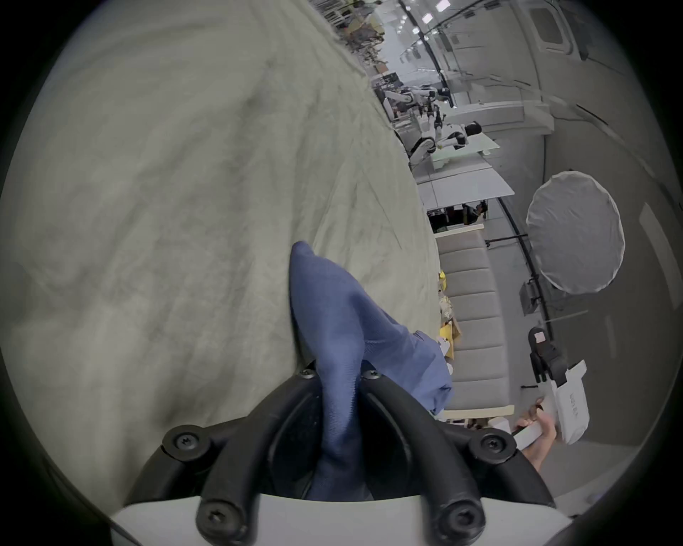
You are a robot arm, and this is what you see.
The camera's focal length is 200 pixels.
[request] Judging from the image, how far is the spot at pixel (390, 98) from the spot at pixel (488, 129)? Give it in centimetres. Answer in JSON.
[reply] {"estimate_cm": 344.5}
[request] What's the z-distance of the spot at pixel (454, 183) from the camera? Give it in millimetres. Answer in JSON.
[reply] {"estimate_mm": 2774}
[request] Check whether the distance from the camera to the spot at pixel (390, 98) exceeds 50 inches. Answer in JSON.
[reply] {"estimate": true}
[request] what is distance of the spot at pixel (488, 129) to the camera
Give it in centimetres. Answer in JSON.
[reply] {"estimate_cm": 364.1}
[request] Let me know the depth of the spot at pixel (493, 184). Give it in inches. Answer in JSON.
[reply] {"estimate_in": 91.1}
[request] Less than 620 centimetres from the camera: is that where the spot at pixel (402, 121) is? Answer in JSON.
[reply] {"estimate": true}
